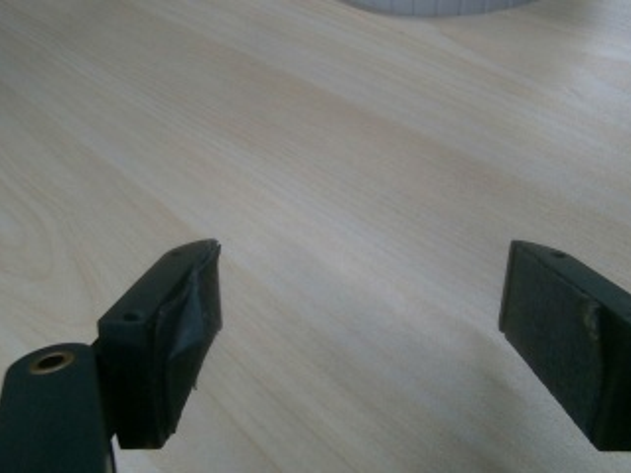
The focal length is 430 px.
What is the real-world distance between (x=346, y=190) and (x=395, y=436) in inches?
3.27

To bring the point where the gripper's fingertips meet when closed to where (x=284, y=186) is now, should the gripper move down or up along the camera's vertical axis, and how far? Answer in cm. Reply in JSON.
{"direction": "up", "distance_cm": 2.5}

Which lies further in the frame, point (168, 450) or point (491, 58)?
point (491, 58)

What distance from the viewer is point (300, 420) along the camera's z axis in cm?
12.1

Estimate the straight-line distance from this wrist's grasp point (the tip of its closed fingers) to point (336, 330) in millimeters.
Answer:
30

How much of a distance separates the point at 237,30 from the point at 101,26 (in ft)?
0.282

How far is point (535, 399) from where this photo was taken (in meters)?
0.114

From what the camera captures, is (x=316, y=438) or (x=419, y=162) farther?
(x=419, y=162)

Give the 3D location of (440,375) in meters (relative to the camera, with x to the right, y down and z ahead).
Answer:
(0.036, 0.039, 0.121)

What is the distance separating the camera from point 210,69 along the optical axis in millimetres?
204

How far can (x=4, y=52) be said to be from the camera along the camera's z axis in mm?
246

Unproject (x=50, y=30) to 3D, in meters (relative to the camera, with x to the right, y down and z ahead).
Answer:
(-0.154, -0.120, 0.249)

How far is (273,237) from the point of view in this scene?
15.3cm

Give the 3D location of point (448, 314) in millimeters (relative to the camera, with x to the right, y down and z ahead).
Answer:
(40, 23, 129)

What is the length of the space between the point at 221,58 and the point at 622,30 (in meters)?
0.173

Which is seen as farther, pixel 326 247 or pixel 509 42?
pixel 509 42

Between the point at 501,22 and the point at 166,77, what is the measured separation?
0.156 metres

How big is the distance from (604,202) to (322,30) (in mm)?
142

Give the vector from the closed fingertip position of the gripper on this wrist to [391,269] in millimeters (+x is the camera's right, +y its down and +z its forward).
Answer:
(14, 4, 27)

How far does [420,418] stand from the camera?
116mm

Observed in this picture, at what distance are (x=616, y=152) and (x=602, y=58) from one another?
47mm

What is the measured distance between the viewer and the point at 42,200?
0.182m

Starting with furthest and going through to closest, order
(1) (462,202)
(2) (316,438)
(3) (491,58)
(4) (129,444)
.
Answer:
1. (3) (491,58)
2. (1) (462,202)
3. (2) (316,438)
4. (4) (129,444)

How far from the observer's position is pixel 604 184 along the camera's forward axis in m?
0.140

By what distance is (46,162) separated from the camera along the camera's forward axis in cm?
19.3

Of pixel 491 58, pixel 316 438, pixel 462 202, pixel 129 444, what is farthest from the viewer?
pixel 491 58

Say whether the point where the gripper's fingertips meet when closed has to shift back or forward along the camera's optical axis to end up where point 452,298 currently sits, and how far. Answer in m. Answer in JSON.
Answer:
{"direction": "forward", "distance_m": 0.019}
